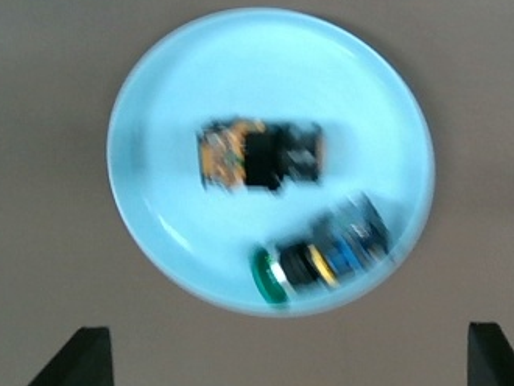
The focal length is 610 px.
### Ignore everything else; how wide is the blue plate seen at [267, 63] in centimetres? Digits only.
18.8

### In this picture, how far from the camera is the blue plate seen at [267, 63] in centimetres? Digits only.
34.6

